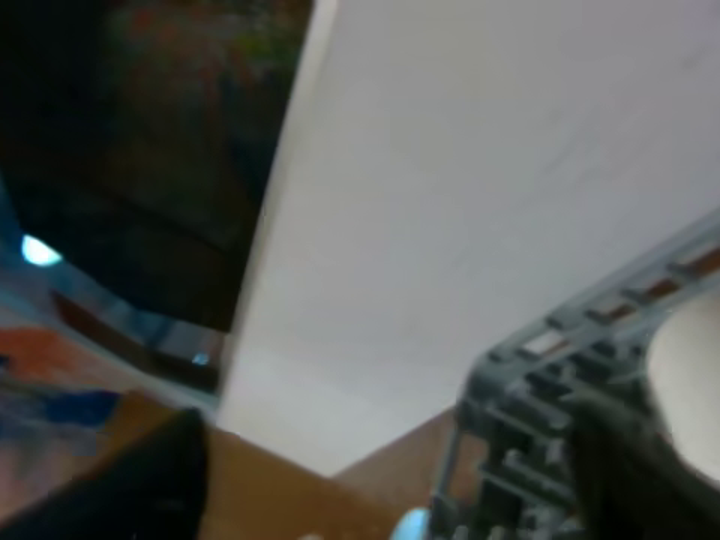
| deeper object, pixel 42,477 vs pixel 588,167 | pixel 42,477 |
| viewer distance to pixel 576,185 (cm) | 38.7 |
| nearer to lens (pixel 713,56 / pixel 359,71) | pixel 713,56 |
